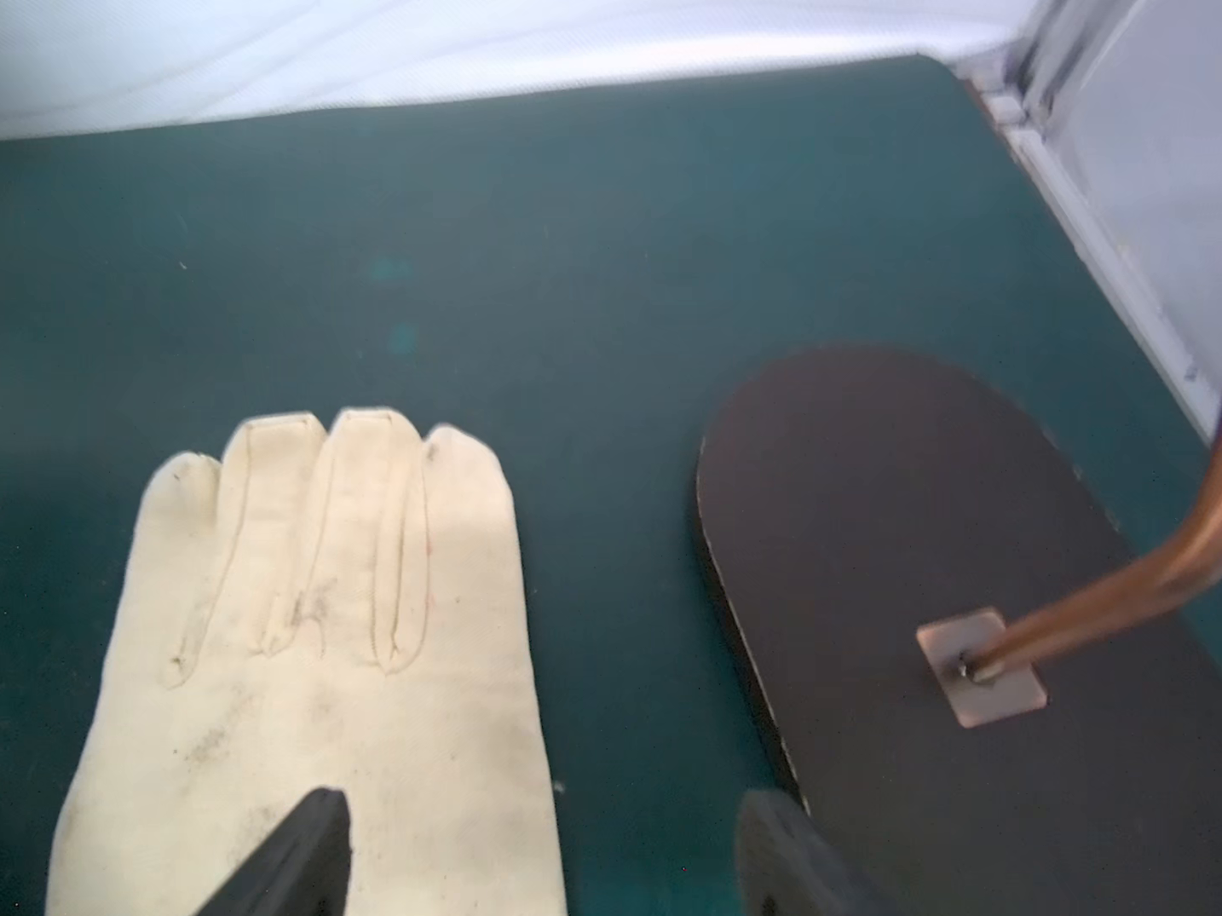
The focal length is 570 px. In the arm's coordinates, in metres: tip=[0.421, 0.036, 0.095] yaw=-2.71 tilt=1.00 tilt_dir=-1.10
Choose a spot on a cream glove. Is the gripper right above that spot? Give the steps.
Cream glove: at (334, 618)
Spot straight below the gripper: (546, 846)
Gap right in the image ≈ -0.069 m
Gap up in the image ≈ 0.060 m
Image right, in the arm's axes = (cos(yaw), sin(yaw)) = (cos(-2.71), sin(-2.71)) = (-0.908, -0.418)
Image up, in the arm's axes = (-sin(yaw), cos(yaw)) = (0.418, -0.908)
Move = gap right · image right + gap up · image up = -0.069 · (-0.908, -0.418) + 0.060 · (0.418, -0.908) = (0.088, -0.026) m
Target = tip + move = (0.421, 0.036) + (0.088, -0.026) = (0.509, 0.010) m
Distance to move = √(0.088² + (-0.026)²) = 0.092 m
Lined up (within 0.02 m)? 0.092 ≥ 0.02, so no
